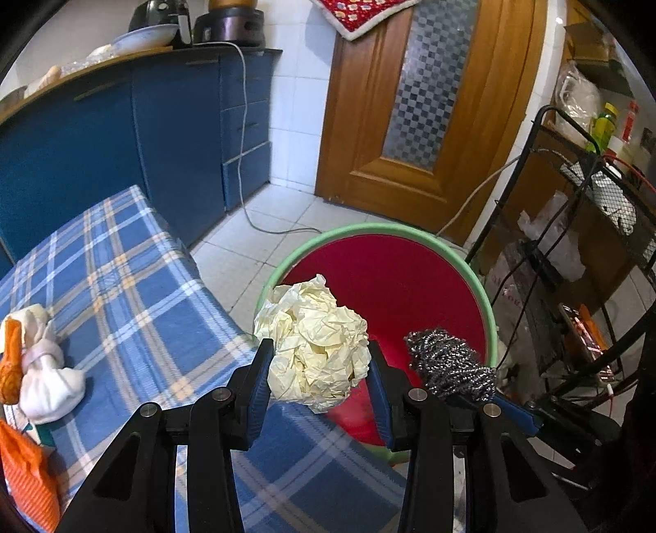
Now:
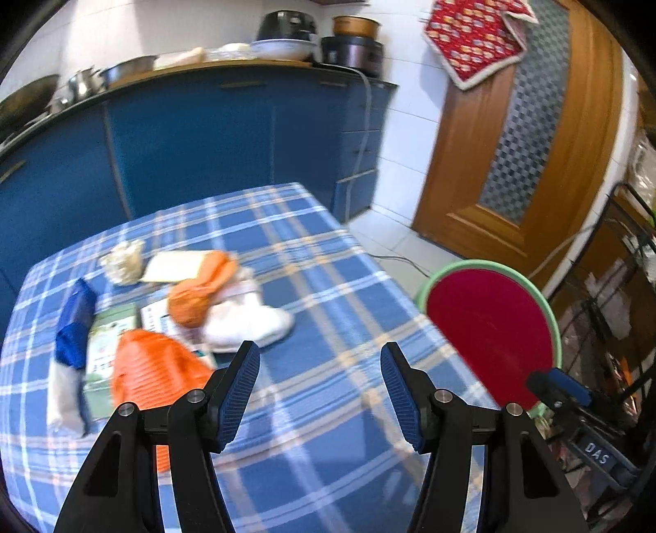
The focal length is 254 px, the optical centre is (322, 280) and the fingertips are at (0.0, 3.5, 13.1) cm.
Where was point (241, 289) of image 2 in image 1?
[34, 354]
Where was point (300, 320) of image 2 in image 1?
[99, 371]
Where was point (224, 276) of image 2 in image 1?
[19, 343]
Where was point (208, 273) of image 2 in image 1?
[5, 345]
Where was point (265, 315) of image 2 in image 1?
[54, 380]
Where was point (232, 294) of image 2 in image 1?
[29, 361]
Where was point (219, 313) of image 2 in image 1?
[25, 385]
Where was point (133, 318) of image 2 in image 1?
out of view
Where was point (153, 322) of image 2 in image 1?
out of view
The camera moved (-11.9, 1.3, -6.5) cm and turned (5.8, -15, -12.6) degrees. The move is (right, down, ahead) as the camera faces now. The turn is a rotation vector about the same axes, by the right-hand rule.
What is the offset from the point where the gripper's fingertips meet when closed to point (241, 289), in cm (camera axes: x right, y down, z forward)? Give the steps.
Match in image 1: (34, 354)
Lens distortion: too large to triangulate
Estimated depth ~ 19.2 cm
Right of the camera ~ -6.3 cm
Down from the camera ~ 0.7 cm
From the fingertips = (right, down, depth) - fingertips = (-6.3, 0.7, 19.2) - (0.0, 3.5, 13.1) = (-6.3, -2.8, 6.1) cm
Between the fingers? no
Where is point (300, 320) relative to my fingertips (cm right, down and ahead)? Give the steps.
Match in image 1: (99, 371)
Lens distortion: too large to triangulate
Estimated depth ~ 22.1 cm
Right of the camera = (x - centre x) * depth / focal length = (300 - 322) * 22.1 / 254 = -1.9 cm
Down from the camera = (y - centre y) * depth / focal length = (320 - 280) * 22.1 / 254 = 3.5 cm
From the fingertips = (right, down, depth) - fingertips = (-1.9, 3.5, 22.1) - (0.0, 3.5, 13.1) = (-1.9, 0.0, 9.0) cm
Between the fingers? no
